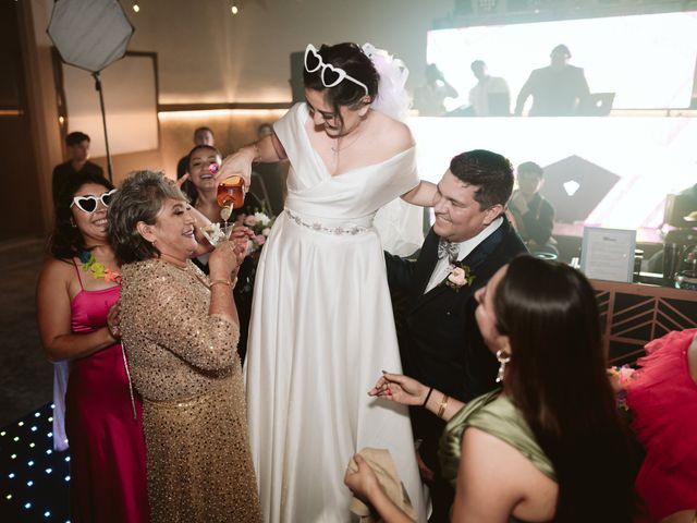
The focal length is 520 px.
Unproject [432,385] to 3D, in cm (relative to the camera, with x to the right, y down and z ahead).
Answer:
(36, 52, 220)

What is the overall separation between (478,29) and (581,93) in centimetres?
153

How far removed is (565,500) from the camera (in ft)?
3.55

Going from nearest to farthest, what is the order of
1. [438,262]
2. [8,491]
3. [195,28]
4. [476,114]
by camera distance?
[438,262]
[8,491]
[476,114]
[195,28]

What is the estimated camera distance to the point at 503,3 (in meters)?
6.87

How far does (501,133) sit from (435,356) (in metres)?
5.27

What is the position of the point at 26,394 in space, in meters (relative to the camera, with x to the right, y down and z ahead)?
(-2.37, 0.98, 3.82)

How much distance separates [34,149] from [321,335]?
7146mm

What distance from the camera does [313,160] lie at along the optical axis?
5.98 ft

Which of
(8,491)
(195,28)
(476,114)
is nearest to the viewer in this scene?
(8,491)

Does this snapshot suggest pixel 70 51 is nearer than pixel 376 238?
No

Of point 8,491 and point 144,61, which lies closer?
point 8,491

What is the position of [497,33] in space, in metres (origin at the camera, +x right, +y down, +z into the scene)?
(1.88, -2.88, 6.56)

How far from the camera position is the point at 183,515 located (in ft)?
5.98

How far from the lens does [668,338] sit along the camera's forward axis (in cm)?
244

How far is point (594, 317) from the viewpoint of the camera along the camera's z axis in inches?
42.3

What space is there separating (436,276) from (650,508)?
3.97 ft

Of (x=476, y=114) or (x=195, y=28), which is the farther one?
(x=195, y=28)

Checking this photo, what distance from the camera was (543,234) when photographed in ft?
17.1

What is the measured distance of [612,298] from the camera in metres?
3.32

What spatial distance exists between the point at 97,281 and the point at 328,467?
1207 mm

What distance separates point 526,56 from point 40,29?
6318 millimetres

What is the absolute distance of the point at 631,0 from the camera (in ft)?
19.2
